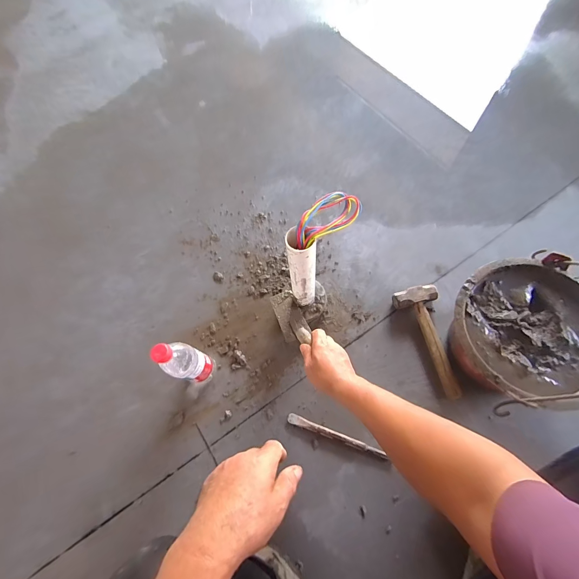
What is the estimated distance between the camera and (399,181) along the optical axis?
0.900 meters

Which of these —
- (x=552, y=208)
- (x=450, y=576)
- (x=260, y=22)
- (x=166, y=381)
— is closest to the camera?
(x=450, y=576)

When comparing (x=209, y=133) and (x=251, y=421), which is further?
(x=209, y=133)

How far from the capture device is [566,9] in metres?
1.016

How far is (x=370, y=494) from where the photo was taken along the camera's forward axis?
1.984 ft

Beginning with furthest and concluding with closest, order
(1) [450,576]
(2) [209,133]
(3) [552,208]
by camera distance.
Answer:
1. (2) [209,133]
2. (3) [552,208]
3. (1) [450,576]

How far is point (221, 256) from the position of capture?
2.750 ft

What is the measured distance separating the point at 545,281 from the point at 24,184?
4.713 ft

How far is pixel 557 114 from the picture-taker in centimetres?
86.1

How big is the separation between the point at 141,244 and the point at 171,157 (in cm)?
31.0

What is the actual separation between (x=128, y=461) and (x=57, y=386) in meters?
0.242

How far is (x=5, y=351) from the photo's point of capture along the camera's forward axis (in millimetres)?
761

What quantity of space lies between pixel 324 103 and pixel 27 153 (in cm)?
100.1

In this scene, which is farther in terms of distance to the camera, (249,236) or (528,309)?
(249,236)

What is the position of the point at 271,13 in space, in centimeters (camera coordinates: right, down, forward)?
(-7.2, -112.9, 125.2)

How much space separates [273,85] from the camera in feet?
3.572

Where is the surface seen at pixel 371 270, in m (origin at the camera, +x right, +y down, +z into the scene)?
(0.213, -0.050, 0.794)

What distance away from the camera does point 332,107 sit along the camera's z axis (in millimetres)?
1029

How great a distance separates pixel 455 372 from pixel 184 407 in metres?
0.606

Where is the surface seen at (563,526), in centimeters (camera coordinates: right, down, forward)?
(21.1, 18.3, 23.6)

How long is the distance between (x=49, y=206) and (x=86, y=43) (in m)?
0.800

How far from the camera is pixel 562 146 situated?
85.7cm

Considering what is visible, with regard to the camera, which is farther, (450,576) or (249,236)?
(249,236)
